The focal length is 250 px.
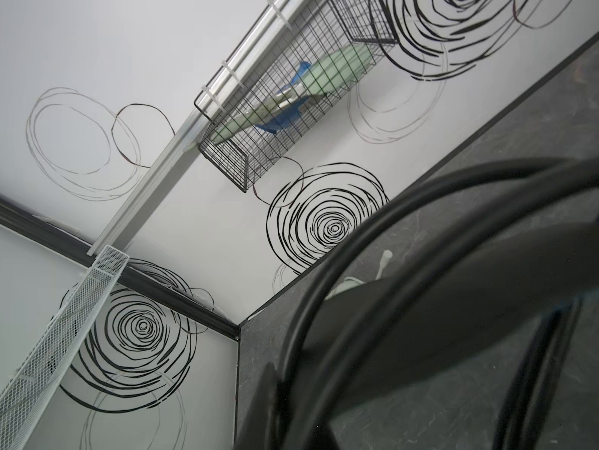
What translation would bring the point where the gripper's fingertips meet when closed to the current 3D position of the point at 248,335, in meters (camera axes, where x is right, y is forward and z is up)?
(-0.138, 0.594, -0.234)

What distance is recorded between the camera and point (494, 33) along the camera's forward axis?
0.489m

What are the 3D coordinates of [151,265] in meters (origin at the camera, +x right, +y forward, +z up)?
(-0.397, 0.647, -0.102)

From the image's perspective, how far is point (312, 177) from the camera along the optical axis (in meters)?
0.589

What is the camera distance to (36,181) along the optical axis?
485mm

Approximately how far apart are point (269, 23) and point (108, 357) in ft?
2.138

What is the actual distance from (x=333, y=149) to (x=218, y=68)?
269 millimetres

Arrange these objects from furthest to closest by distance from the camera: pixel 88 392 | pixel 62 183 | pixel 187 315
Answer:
pixel 187 315, pixel 62 183, pixel 88 392

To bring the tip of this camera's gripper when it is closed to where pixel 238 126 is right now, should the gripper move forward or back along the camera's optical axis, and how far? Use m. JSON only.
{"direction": "forward", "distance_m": 0.227}

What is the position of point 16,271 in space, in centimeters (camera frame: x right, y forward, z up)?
(-54.6, 45.1, -8.3)

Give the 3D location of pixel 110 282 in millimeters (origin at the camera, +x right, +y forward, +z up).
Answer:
(-388, 492, -110)

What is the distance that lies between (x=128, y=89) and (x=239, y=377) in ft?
2.070

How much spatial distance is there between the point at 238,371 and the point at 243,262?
0.266m

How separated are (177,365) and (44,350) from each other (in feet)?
0.899

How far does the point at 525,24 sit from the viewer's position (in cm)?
48.7

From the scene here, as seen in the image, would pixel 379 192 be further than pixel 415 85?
Yes

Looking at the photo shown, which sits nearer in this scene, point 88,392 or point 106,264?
point 88,392

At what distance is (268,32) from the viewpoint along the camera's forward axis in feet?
1.305

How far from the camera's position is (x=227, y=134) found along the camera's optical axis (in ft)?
1.058

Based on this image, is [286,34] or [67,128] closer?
[286,34]

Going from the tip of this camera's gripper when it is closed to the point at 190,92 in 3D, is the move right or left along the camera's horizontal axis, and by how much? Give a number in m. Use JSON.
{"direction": "left", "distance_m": 0.195}

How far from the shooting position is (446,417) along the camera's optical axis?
323 millimetres

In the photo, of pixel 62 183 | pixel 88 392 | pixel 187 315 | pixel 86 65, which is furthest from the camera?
pixel 187 315

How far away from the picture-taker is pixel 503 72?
52.3 cm

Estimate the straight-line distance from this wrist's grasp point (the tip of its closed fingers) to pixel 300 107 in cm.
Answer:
35.7

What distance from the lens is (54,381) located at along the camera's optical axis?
33.4 cm

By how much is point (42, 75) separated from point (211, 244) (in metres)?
0.422
